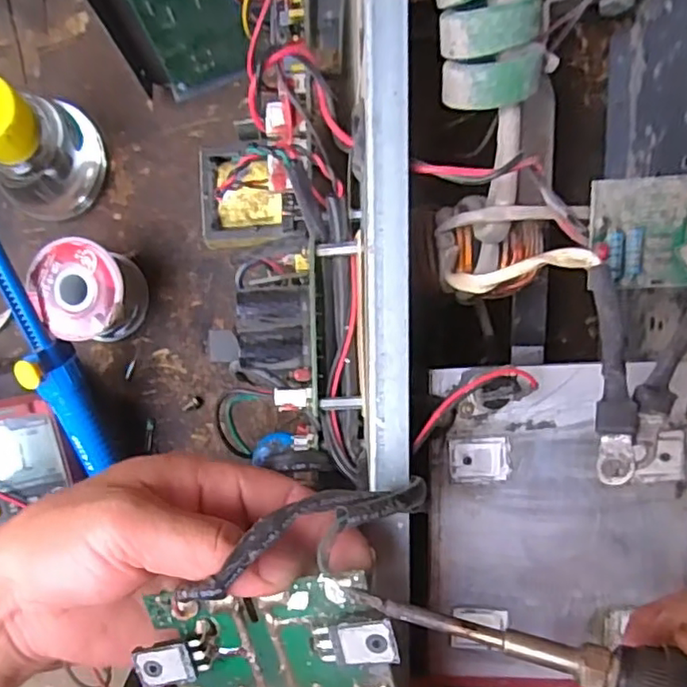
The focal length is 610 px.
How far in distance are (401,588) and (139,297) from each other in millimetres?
293

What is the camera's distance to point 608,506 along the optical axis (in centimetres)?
29.9

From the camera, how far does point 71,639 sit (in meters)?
0.203

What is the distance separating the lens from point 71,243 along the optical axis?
0.381m

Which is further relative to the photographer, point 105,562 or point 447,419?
point 447,419

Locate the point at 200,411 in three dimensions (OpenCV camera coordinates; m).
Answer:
(-0.107, 0.051, 0.440)

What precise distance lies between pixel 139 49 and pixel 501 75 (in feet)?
0.732

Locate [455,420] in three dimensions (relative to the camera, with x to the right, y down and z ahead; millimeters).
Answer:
(49, 38, 296)

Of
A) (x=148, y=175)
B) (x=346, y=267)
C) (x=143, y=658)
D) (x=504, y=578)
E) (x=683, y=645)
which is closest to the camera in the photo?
(x=683, y=645)

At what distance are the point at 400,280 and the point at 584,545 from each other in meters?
0.156

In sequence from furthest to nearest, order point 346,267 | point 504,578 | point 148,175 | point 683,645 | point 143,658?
point 148,175 > point 504,578 > point 346,267 > point 143,658 > point 683,645

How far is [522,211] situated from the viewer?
283 millimetres

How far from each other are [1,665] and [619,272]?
29.0 centimetres

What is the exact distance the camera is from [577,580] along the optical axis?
0.298 meters

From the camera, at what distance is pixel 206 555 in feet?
0.625

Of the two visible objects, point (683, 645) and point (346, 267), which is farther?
point (346, 267)

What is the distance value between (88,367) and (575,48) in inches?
15.26

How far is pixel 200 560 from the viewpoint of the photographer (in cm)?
19.0

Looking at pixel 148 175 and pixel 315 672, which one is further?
pixel 148 175

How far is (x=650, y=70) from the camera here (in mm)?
439

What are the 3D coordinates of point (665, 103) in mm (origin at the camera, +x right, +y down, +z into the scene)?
(177, -131, 421)

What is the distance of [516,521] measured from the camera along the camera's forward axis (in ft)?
0.973

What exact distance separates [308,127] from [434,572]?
20.8 cm
